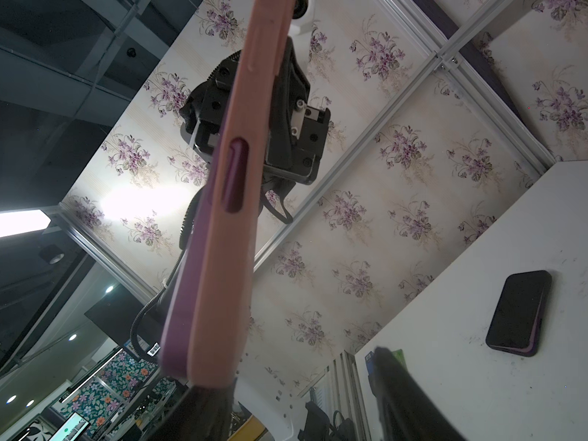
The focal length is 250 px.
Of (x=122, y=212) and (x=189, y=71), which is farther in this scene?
(x=122, y=212)

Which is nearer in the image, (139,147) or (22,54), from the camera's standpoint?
(139,147)

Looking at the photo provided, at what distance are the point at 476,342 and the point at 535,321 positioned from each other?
4.00 inches

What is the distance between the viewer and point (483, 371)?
40.7 cm

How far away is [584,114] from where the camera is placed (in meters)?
0.50

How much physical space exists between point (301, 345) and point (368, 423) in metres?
0.30

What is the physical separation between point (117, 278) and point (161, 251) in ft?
0.48

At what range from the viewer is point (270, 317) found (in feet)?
2.58

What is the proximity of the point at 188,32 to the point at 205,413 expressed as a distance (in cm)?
82.9

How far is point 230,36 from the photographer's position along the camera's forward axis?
662 mm

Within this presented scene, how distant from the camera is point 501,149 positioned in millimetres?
658

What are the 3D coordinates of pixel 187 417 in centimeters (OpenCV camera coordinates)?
(-2.7, 4.6, 6.3)

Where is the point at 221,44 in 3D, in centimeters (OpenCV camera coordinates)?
(-19.4, -44.0, 66.6)

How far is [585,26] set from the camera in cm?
41.4

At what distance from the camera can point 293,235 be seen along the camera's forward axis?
74.4 cm

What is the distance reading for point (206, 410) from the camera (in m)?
0.07

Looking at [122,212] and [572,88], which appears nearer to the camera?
[572,88]

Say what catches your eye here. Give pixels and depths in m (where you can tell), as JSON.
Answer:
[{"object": "case", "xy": [226, 228]}, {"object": "black phone", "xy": [520, 312], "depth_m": 0.409}]
